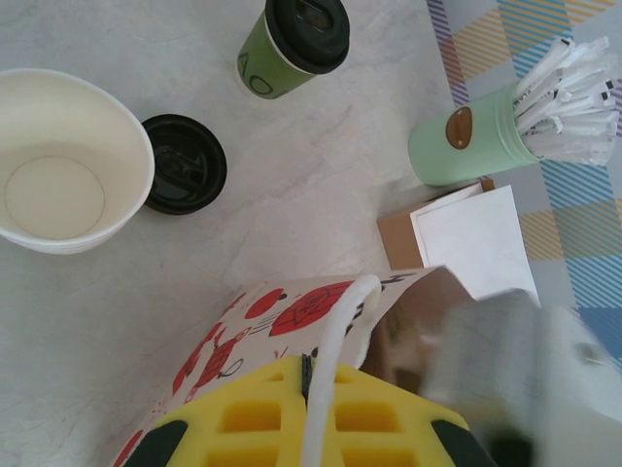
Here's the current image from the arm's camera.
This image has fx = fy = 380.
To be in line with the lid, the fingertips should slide 114 mm to the left.
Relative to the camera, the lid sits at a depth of 361 mm.
